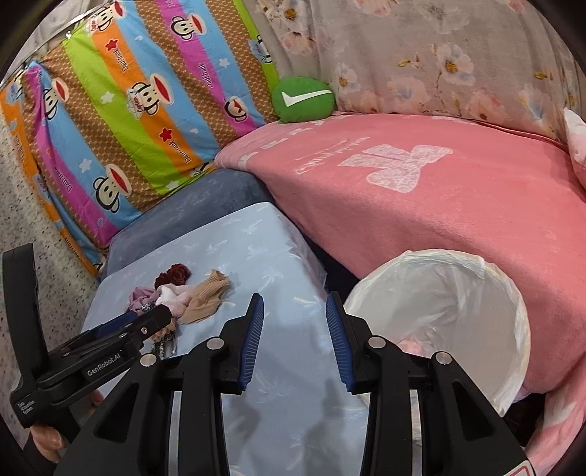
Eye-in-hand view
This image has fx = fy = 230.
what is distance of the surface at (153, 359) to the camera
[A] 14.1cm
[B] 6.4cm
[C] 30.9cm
B
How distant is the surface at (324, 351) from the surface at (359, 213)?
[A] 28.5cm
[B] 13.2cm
A
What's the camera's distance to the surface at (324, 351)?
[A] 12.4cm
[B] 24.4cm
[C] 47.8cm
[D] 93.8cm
B
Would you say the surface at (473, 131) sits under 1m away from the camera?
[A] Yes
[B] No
A
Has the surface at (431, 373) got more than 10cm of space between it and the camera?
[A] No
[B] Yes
A
